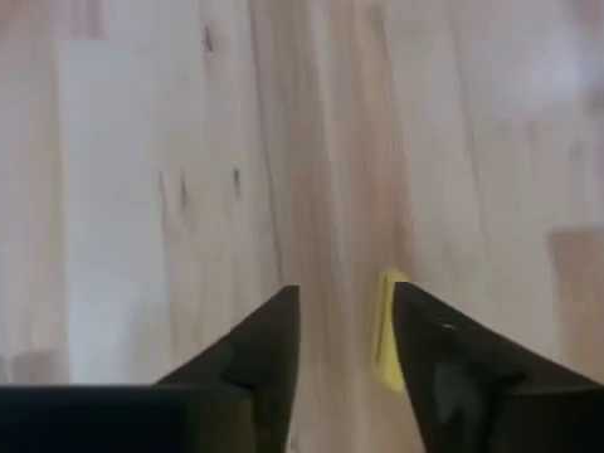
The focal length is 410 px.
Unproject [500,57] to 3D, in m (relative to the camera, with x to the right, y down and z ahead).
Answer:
(0.127, -0.108, 0.256)

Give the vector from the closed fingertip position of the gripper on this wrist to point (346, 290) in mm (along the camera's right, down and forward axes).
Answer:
(10, 13, 105)

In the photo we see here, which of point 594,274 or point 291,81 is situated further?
point 594,274

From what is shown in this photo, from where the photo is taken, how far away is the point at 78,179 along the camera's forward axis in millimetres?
196

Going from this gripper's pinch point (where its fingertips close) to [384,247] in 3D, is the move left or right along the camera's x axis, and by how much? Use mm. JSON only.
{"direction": "right", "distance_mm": 32}

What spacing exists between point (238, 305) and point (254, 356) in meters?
0.138

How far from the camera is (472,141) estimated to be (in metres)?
0.243

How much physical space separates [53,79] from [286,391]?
0.645ft

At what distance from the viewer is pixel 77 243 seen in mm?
192

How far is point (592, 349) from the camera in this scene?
238mm

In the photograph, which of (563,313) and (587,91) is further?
(587,91)

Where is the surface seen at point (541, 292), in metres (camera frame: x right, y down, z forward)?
(0.143, 0.039, 0.237)

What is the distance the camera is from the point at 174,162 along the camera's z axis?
20.6cm

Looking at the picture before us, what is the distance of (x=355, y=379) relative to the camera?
20.7 cm

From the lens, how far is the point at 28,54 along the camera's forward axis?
20.0 cm

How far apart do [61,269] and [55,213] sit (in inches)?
1.05

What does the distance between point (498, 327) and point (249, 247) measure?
148mm

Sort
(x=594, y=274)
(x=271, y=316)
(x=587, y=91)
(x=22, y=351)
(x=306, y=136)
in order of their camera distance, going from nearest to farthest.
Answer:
(x=271, y=316)
(x=22, y=351)
(x=306, y=136)
(x=594, y=274)
(x=587, y=91)

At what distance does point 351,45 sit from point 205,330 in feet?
0.579

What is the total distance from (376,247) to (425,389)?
0.141 m

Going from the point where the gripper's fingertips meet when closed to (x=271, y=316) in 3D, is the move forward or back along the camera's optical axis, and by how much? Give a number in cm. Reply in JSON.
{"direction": "back", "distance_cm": 2.5}

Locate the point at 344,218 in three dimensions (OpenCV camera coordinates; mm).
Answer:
(23, -4, 219)

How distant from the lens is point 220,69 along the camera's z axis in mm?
218

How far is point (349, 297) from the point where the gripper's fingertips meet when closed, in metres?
0.106

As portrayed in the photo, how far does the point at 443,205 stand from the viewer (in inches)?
9.14

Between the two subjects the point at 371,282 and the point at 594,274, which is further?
the point at 594,274

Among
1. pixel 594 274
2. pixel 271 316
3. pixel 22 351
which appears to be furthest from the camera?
pixel 594 274
